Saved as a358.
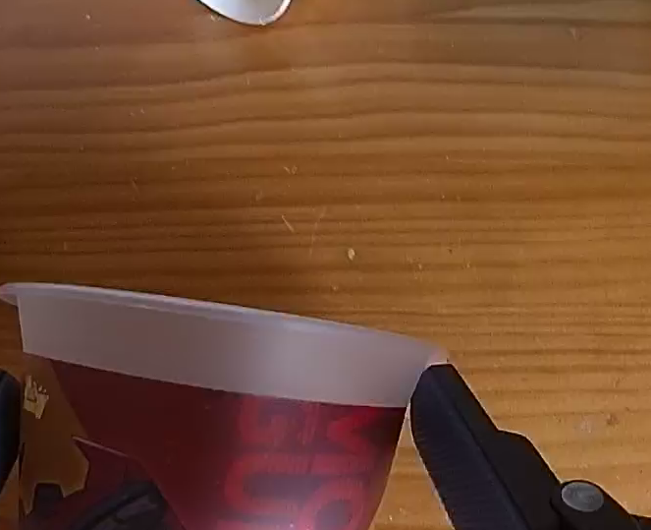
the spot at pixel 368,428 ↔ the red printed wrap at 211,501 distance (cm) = 3
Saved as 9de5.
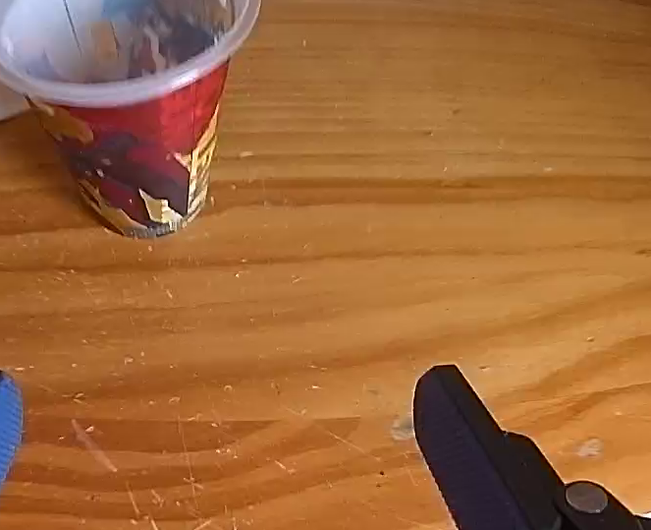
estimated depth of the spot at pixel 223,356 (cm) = 24
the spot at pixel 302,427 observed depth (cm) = 23
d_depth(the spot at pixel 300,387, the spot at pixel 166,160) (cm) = 4
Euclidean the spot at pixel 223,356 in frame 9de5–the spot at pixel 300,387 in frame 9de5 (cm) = 3
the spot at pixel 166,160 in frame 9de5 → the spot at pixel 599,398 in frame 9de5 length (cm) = 21
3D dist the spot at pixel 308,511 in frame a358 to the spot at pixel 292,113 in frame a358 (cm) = 14
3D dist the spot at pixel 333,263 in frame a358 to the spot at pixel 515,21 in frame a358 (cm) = 12
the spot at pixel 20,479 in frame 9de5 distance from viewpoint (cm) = 20
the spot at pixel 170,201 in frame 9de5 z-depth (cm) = 23
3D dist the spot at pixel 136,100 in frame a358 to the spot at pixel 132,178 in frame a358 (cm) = 3
